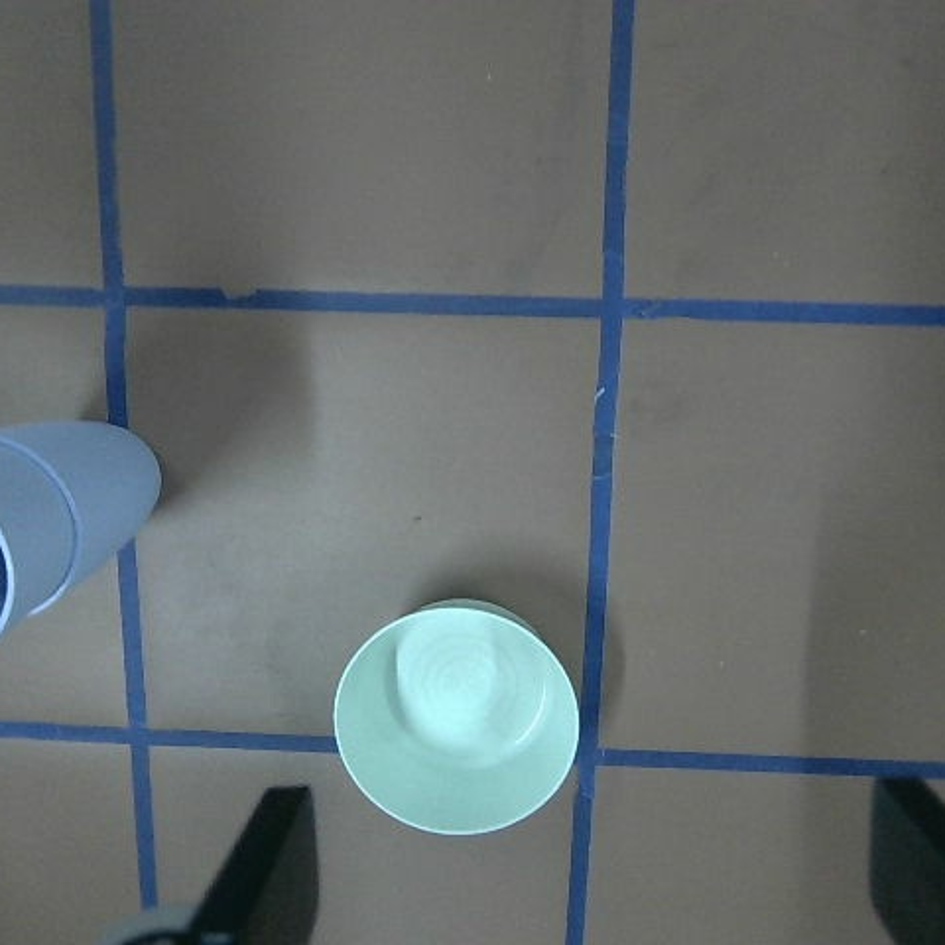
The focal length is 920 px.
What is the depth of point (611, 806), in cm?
49.5
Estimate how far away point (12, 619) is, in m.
0.334
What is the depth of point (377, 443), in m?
0.458
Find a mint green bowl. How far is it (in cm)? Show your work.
Pixel: (457, 703)
Opposite edges: (355, 782), (555, 662)
Apparent span = sqrt((555 - 355)^2 + (782 - 662)^2) = 233 px
Actual span: about 11.5 cm
Depth = focal length * actual span / apparent span = 920 * 11.5 / 233 = 45.4 cm
